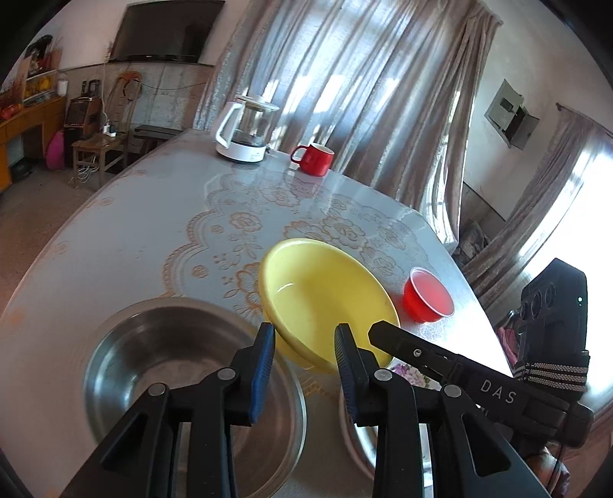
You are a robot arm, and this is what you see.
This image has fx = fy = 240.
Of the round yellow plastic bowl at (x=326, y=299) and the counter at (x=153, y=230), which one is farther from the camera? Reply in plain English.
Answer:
Ranking the counter at (x=153, y=230) and the round yellow plastic bowl at (x=326, y=299) by depth, the farther comes out as the counter.
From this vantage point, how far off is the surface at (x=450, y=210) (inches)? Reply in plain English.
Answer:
The surface at (x=450, y=210) sits 69.0in from the camera.
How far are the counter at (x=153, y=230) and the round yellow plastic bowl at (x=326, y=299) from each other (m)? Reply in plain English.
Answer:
The vector from the counter at (x=153, y=230) to the round yellow plastic bowl at (x=326, y=299) has a length of 0.265m.
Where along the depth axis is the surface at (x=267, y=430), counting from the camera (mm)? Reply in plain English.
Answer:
From the viewpoint of this photo, the surface at (x=267, y=430) is 156mm away.
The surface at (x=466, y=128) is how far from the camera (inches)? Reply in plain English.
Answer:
The surface at (x=466, y=128) appears at a camera distance of 51.4in.
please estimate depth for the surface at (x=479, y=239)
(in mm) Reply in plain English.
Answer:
Looking through the camera, the surface at (x=479, y=239) is about 2080mm away.
